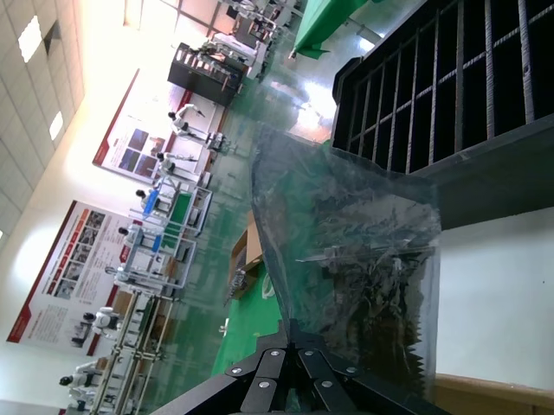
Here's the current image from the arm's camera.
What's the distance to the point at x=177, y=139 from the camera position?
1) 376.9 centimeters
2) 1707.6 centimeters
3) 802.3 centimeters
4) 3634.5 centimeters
3
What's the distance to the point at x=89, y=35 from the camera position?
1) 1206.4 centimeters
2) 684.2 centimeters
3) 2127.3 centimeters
2
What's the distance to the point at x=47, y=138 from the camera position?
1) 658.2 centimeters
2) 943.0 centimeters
1
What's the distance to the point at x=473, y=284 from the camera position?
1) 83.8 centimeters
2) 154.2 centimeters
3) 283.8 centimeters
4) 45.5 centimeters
4
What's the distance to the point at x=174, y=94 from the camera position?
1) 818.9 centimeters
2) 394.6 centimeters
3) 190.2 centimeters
1
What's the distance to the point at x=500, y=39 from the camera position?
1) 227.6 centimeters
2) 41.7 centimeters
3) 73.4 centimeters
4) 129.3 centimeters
2
